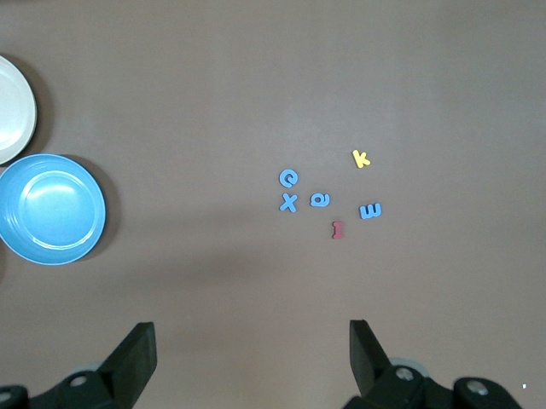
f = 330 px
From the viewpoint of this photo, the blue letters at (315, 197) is 59.8 centimeters away.
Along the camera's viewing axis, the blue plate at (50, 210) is 59.2 centimeters out.
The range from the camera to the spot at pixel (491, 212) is 60.5 centimeters.
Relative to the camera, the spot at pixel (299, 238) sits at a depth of 60.7 centimeters.
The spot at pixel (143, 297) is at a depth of 61.7 centimeters.
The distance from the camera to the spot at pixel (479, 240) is 61.0 centimeters.
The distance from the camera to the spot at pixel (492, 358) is 63.5 centimeters.
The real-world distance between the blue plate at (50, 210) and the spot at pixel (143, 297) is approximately 23.1 centimeters.
